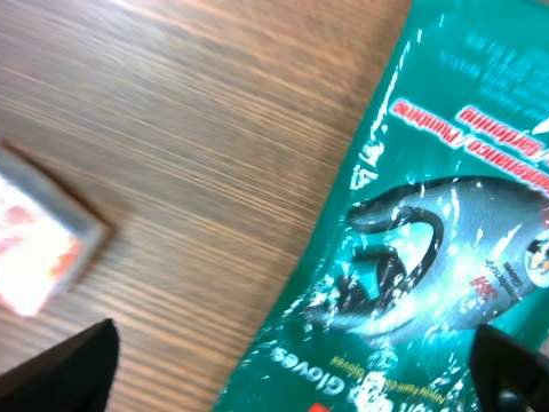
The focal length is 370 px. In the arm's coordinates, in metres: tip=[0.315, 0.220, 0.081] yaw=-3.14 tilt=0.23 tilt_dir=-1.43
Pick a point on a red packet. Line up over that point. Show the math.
Red packet: at (16, 235)
Where the gripper would land: (300, 236)
Offset right in the picture ≈ -0.129 m
Offset up in the picture ≈ 0.005 m
Picture right, in the arm's axes = (cos(yaw), sin(yaw)) = (cos(-3.14), sin(-3.14)) = (-1.000, -0.002)
Picture up, in the arm's axes = (-sin(yaw), cos(yaw)) = (0.002, -1.000)
Move = offset right * picture right + offset up * picture up = -0.129 * (-1.000, -0.002) + 0.005 * (0.002, -1.000) = (0.129, -0.005) m
Target = tip + move = (0.315, 0.220) + (0.129, -0.005) = (0.444, 0.215) m
Distance to move = sqrt(0.129^2 + (-0.005)^2) = 0.129 m
Lined up to begin with (within 0.02 m)? 0.129 >= 0.02, so no
